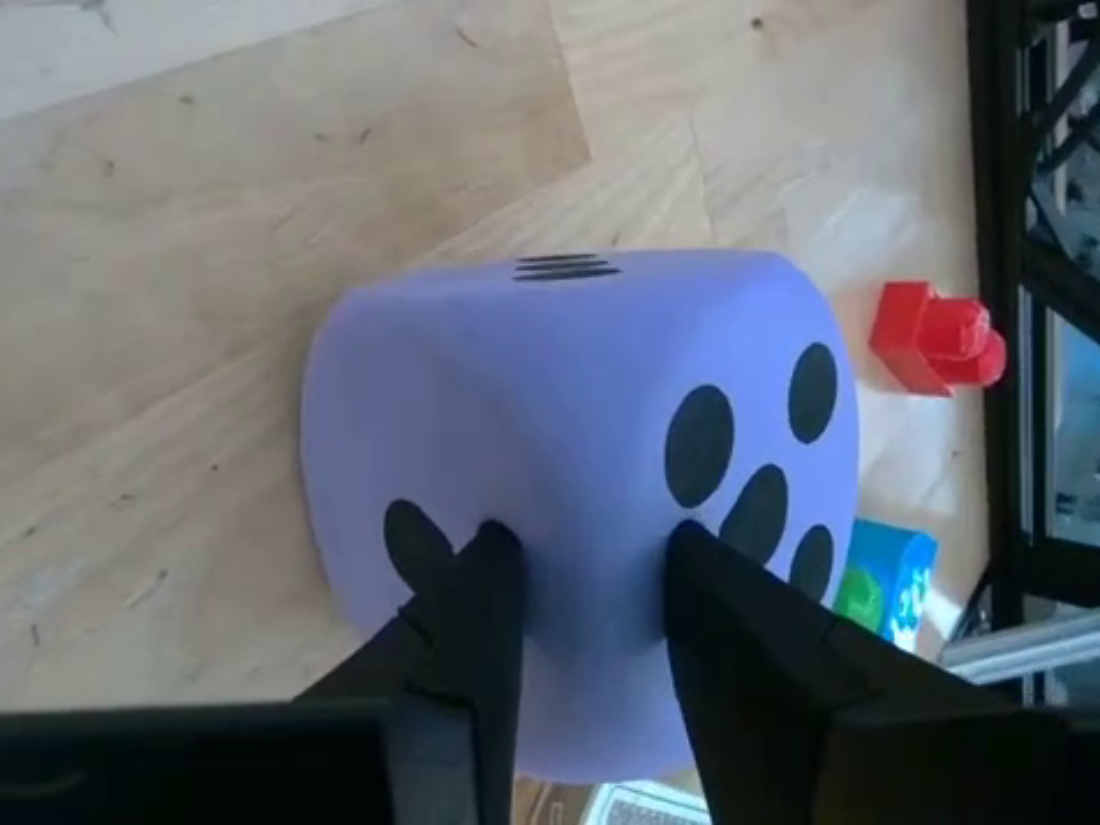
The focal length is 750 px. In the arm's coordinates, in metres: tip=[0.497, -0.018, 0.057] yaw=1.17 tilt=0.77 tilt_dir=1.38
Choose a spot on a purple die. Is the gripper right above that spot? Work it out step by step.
Purple die: pixel (590, 396)
Going straight down, the gripper lands at: (386, 474)
Offset right in the image ~ -0.009 m (as if seen from straight overhead; perspective puts the point's pixel right of the landing spot)
Offset up in the image ~ 0.024 m
Image right, in the arm's axes = (cos(yaw), sin(yaw)) = (cos(1.17), sin(1.17)) = (0.390, 0.921)
Image up, in the arm's axes = (-sin(yaw), cos(yaw)) = (-0.921, 0.390)
Move = offset right * image right + offset up * image up = -0.009 * (0.390, 0.921) + 0.024 * (-0.921, 0.390) = (-0.026, 0.001) m
Target = tip + move = (0.497, -0.018) + (-0.026, 0.001) = (0.471, -0.017) m
Length of the move = sqrt((-0.026)**2 + 0.001**2) = 0.026 m
Lined up (within 0.02 m)? 0.026 >= 0.02, so no
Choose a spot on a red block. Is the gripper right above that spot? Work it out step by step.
Red block: pixel (939, 343)
Going straight down, the gripper lands at: (386, 474)
Offset right in the image ~ 0.249 m
Offset up in the image ~ 0.009 m
Image right, in the arm's axes = (cos(yaw), sin(yaw)) = (cos(1.17), sin(1.17)) = (0.390, 0.921)
Image up, in the arm's axes = (-sin(yaw), cos(yaw)) = (-0.921, 0.390)
Move = offset right * image right + offset up * image up = 0.249 * (0.390, 0.921) + 0.009 * (-0.921, 0.390) = (0.089, 0.233) m
Target = tip + move = (0.497, -0.018) + (0.089, 0.233) = (0.586, 0.215) m
Length of the move = sqrt(0.089**2 + 0.233**2) = 0.249 m
Lined up (within 0.02 m)? 0.249 >= 0.02, so no
